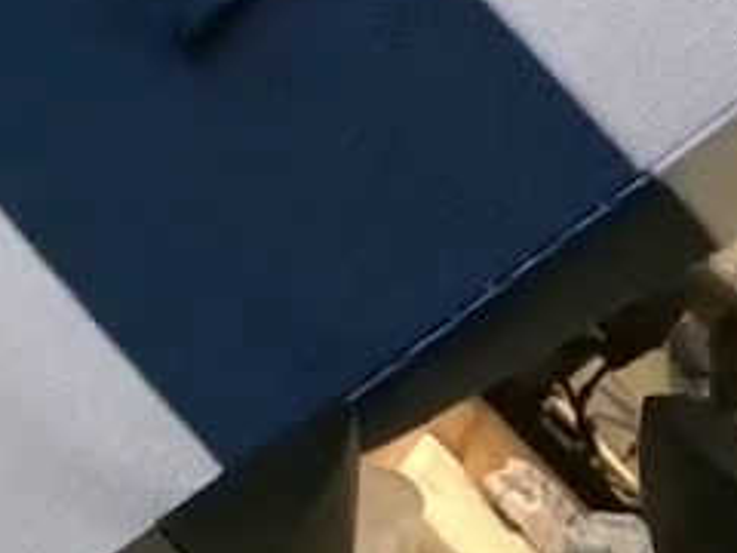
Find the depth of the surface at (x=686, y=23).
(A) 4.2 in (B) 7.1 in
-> A
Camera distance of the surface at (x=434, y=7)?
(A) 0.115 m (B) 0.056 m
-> A
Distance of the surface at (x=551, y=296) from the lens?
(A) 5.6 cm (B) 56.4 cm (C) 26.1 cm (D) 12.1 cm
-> D
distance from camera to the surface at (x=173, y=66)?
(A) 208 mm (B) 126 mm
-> B
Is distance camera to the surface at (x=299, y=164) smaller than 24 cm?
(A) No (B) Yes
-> B
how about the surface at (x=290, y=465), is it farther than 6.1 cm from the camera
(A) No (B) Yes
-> B
